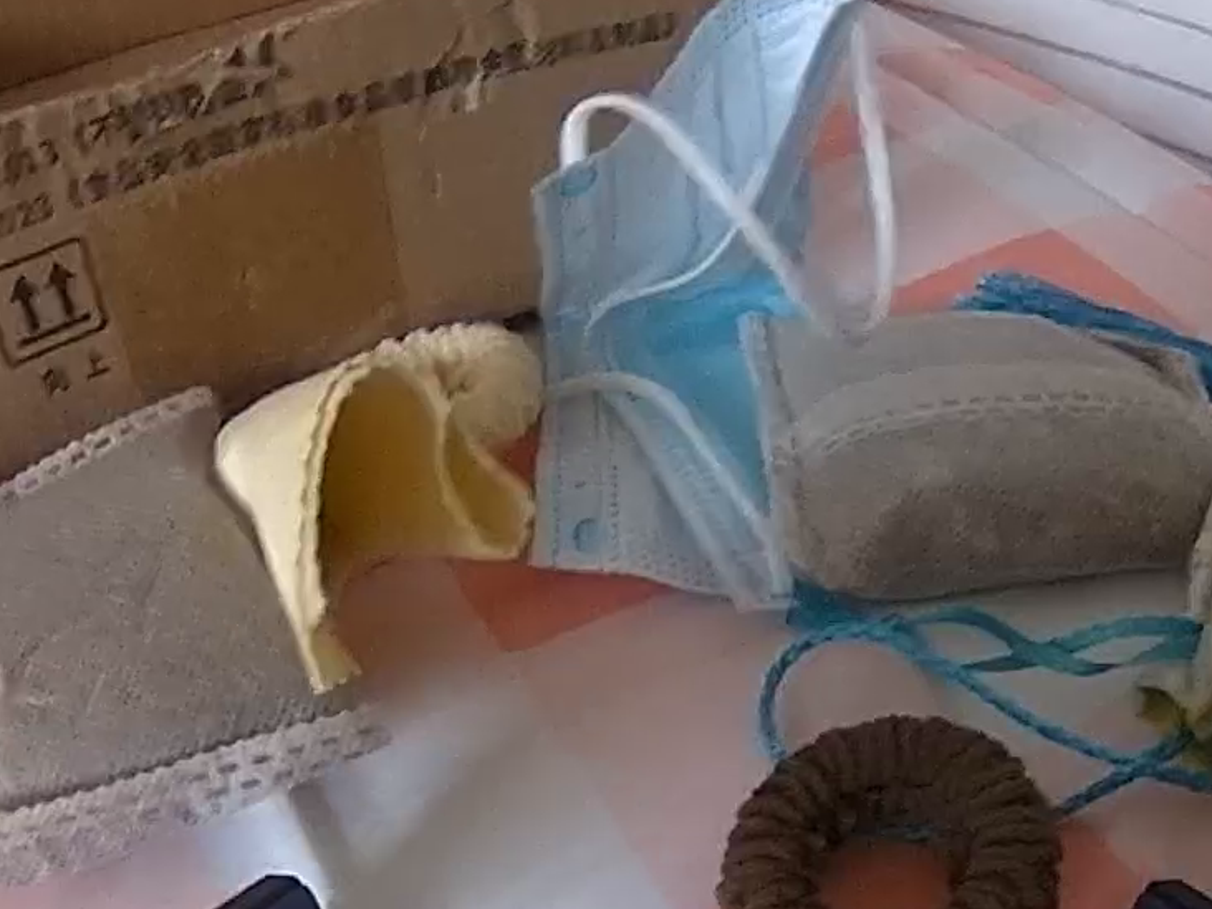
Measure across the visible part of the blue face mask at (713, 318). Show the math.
Real span ≈ 9.4 cm
Endpoints: (713, 9), (713, 593)
Span in the image = 593 − 9 = 584 px
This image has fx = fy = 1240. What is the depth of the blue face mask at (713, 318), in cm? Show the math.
Depth = focal length × real span ÷ span in the image = 1240 × 9.4 ÷ 584 = 20.0 cm
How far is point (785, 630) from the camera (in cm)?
19.7
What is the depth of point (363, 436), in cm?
16.2
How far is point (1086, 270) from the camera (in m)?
0.275
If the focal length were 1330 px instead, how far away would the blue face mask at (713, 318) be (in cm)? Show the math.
Depth = focal length × real span ÷ span in the image = 1330 × 9.4 ÷ 584 = 21.4 cm
